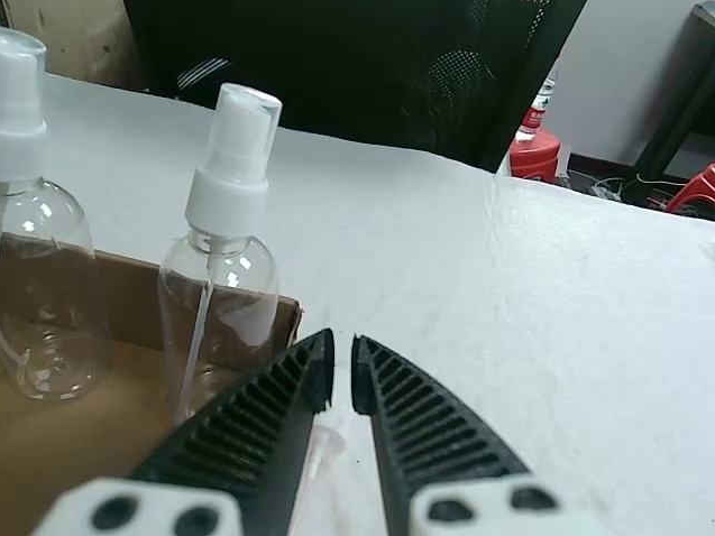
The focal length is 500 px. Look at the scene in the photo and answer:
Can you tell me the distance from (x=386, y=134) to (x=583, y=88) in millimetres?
1557

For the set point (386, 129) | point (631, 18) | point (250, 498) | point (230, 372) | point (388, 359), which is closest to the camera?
point (250, 498)

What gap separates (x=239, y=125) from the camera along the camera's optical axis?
5.33 inches

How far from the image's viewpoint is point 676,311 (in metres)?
0.345

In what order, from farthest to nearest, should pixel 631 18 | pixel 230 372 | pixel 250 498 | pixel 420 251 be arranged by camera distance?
pixel 631 18
pixel 420 251
pixel 230 372
pixel 250 498

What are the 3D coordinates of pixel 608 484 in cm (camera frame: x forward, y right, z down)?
(23.7, 11.9, 10.2)

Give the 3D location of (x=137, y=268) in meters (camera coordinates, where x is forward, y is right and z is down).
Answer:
(0.218, -0.093, 0.000)

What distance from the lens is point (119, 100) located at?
435 millimetres

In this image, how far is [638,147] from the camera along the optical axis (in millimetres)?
1926

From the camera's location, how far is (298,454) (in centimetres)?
11.3

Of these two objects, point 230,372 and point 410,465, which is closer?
point 410,465

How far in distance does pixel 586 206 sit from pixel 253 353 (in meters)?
0.349

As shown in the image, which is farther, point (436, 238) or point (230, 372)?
point (436, 238)

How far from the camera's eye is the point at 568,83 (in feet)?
5.952

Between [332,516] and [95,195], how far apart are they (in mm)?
252

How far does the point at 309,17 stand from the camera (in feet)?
1.606

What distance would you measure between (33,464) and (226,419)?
0.151 meters

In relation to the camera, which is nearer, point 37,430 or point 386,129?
point 37,430

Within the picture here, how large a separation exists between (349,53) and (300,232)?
25.7cm

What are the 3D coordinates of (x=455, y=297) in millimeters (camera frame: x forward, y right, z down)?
(318, 62, 19)

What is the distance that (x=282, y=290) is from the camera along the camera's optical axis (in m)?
0.297

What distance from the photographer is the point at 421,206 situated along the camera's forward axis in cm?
38.8

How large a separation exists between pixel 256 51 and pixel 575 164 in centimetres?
177.8
